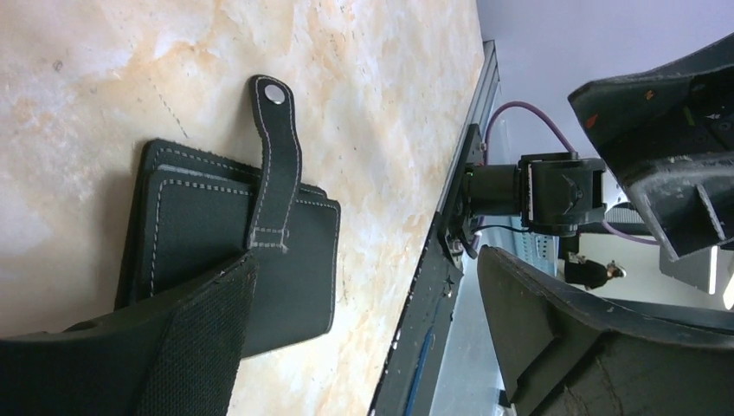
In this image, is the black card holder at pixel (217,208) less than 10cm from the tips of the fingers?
yes
